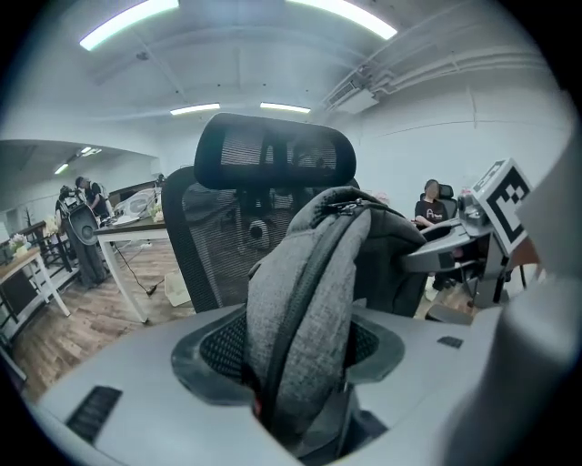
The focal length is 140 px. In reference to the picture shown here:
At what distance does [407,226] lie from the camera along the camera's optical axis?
13.4 centimetres

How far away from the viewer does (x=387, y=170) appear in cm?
240.6

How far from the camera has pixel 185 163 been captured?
364.0 centimetres

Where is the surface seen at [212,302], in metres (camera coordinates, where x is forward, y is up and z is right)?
(0.241, -0.140, -0.160)

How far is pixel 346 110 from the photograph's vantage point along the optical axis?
9.562 feet

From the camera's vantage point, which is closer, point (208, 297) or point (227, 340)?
point (227, 340)

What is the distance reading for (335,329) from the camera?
69 millimetres

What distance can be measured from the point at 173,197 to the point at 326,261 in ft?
1.024

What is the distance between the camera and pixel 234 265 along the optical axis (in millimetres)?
259

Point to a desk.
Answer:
(128, 232)

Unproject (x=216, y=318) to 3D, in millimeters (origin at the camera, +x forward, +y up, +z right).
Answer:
(74, -54, -48)

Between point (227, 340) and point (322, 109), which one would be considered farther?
point (322, 109)

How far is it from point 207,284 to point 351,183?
455mm

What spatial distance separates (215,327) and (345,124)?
492.5 cm

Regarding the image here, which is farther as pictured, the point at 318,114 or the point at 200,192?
the point at 318,114

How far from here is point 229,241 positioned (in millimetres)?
257

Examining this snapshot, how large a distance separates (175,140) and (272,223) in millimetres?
5676

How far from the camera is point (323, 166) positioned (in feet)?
1.009
